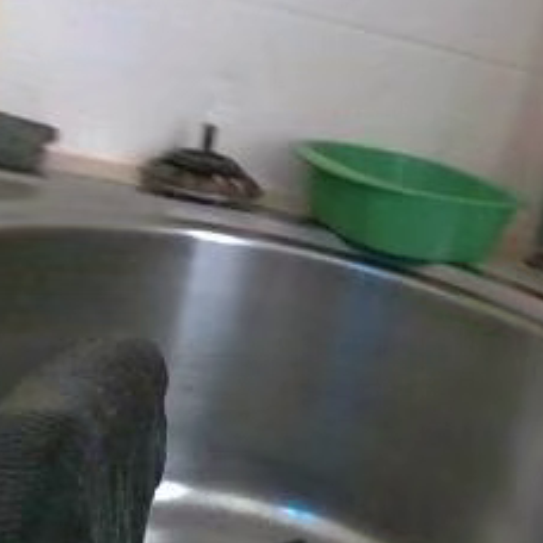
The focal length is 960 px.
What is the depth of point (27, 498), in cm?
6.5
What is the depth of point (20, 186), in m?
0.504
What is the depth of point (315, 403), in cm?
53.8
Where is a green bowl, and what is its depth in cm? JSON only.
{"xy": [408, 206], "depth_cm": 52.4}
